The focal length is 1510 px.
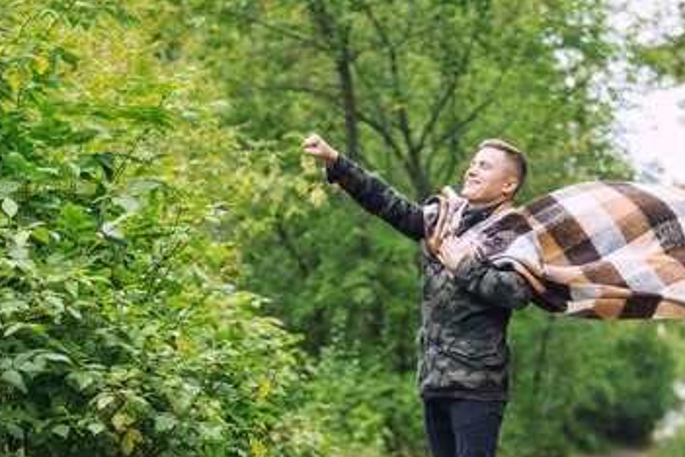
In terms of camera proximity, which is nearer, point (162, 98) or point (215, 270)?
point (162, 98)

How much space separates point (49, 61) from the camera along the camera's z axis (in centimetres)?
716

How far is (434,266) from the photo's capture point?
7048 millimetres

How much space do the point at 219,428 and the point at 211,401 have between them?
0.54ft

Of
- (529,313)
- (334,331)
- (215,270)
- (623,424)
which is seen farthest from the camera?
(623,424)

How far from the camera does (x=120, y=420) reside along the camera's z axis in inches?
253

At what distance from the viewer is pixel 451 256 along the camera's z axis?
6807 millimetres

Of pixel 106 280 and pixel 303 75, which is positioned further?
pixel 303 75

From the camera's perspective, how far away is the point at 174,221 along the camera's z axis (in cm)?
750

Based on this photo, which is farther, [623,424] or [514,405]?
[623,424]

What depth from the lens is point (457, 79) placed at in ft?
83.6

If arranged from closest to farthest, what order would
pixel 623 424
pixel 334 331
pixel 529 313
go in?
pixel 334 331
pixel 529 313
pixel 623 424

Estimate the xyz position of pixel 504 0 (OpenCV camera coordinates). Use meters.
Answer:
(2.68, -3.77, 25.00)

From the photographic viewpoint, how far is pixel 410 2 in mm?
24657

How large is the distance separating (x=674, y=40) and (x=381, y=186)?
72.8 feet

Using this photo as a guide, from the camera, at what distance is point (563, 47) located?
1009 inches

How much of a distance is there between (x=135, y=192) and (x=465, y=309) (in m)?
1.61

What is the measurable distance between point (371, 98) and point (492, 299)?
1912cm

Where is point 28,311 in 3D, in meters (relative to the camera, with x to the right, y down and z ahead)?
(-1.30, 0.34, 6.32)

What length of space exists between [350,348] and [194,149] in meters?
10.4

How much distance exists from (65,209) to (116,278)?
80 cm

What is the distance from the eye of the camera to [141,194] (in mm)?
7201

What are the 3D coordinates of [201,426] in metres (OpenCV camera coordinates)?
(-0.63, 0.90, 6.83)
